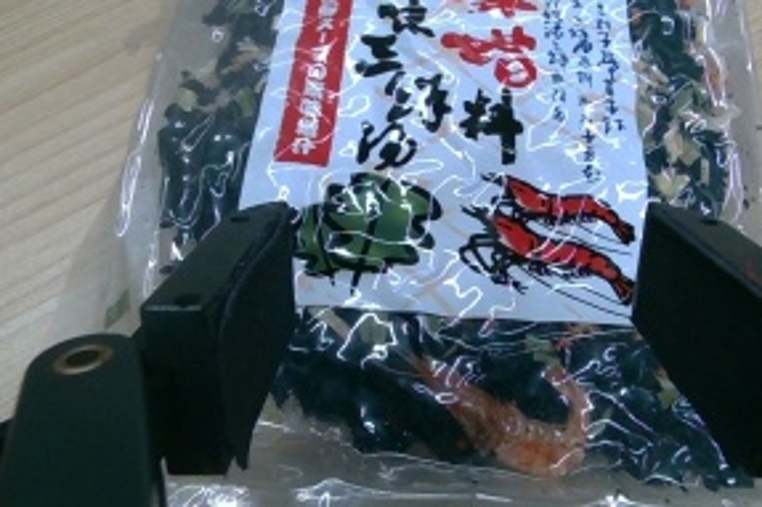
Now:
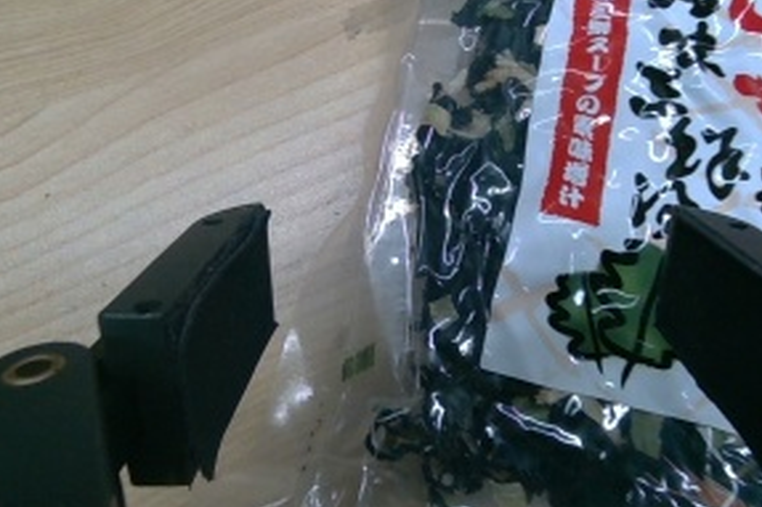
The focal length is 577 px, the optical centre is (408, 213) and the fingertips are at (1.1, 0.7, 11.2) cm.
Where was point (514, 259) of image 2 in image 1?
[250, 202]
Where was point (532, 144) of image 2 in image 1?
[266, 107]
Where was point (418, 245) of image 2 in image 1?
[161, 203]
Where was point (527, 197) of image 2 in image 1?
[260, 150]
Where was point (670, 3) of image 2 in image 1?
out of view
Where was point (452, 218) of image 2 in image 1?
[190, 175]
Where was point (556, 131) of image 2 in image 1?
[288, 95]
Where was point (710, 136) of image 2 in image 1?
[422, 83]
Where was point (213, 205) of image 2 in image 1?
out of view
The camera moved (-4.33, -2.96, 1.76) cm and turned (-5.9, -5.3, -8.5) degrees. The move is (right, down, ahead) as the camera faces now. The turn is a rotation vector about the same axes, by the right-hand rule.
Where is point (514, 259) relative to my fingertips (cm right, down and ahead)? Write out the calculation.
In image 1: (250, 202)
Lens distortion: small
Without the rotation = (250, 202) rotated by (5.9, 5.3, 8.5) degrees = (312, 124)
Disparity in x = 312 - 514 = -202 px
Pixels from centre = 312 - 408 = -96 px
Depth = (focal length * move right - pixels from centre * move ahead) / disparity = (577 * (-4.33) - (-96) * 1.76) / (-202) = (-2498.41 - (-168.96)) / (-202) = -2329.45 / (-202) = 11.5 cm
Right of the camera = (x - centre x) * depth / focal length = (514 - 408) * 11.5 / 577 = 2.1 cm
Down from the camera = (y - centre y) * depth / focal length = (259 - 213) * 11.5 / 577 = 0.9 cm
Offset = (right, down, depth) - fingertips = (2.1, 0.9, 11.5) - (1.1, 0.7, 11.2) = (1.0, 0.2, 0.3) cm
Between the fingers? yes
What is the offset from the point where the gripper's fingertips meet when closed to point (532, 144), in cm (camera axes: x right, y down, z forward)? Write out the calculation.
In image 1: (266, 107)
Lens distortion: small
Without the rotation = (266, 107) rotated by (5.9, 5.3, 8.5) degrees = (340, 30)
Disparity in x = 340 - 532 = -192 px
Pixels from centre = 340 - 408 = -68 px
Depth = (focal length * move right - pixels from centre * move ahead) / disparity = (577 * (-4.33) - (-68) * 1.76) / (-192) = (-2498.41 - (-119.68)) / (-192) = -2378.73 / (-192) = 12.4 cm
Right of the camera = (x - centre x) * depth / focal length = (532 - 408) * 12.4 / 577 = 2.7 cm
Down from the camera = (y - centre y) * depth / focal length = (144 - 213) * 12.4 / 577 = -1.5 cm
Offset = (right, down, depth) - fingertips = (2.7, -1.5, 12.4) - (1.1, 0.7, 11.2) = (1.6, -2.2, 1.2) cm
Between the fingers? no
